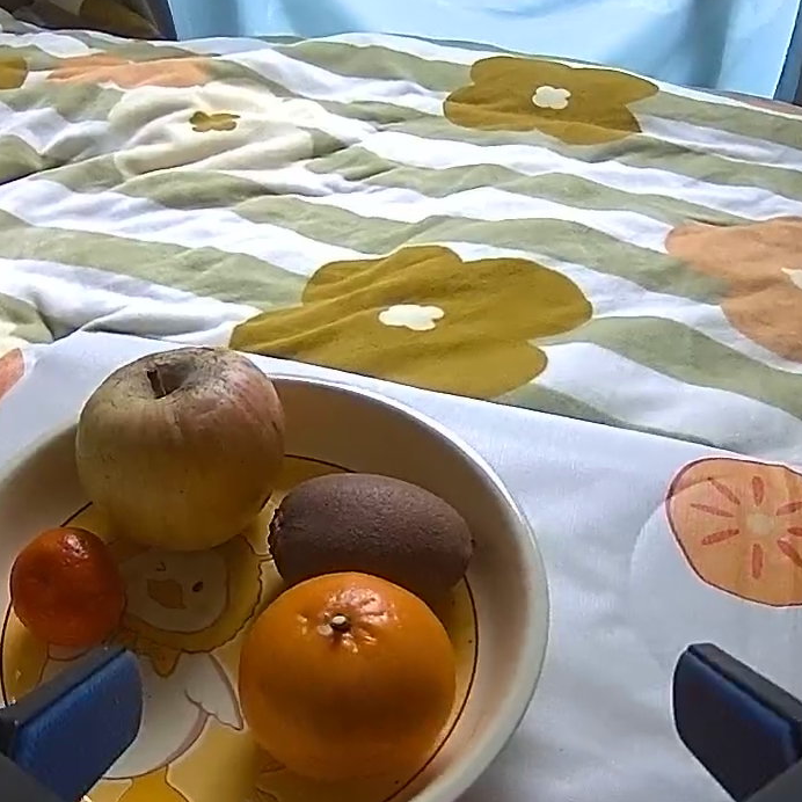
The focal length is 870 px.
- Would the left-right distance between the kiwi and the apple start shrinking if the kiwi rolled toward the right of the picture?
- No
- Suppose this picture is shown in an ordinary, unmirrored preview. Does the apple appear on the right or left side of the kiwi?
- Left
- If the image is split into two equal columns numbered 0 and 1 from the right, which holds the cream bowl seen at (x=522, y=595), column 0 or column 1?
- Column 0
